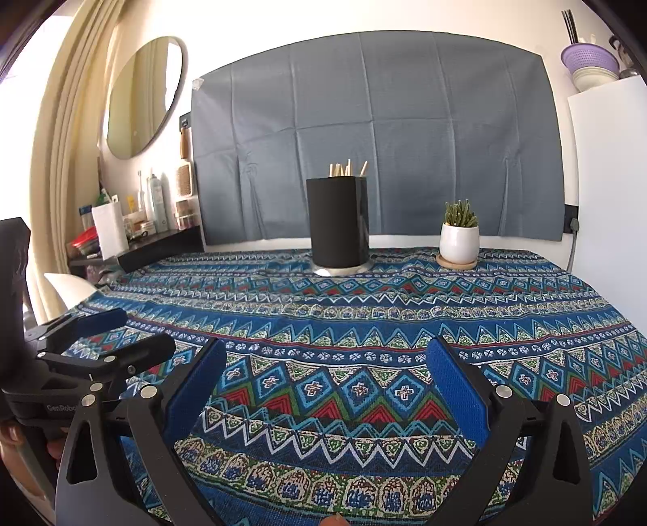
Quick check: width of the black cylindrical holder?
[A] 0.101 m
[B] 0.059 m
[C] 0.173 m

[A] 0.101 m

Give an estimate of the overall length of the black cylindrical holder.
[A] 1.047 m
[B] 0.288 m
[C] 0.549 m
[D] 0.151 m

[D] 0.151 m

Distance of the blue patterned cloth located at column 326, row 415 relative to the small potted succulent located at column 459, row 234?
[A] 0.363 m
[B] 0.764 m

[A] 0.363 m

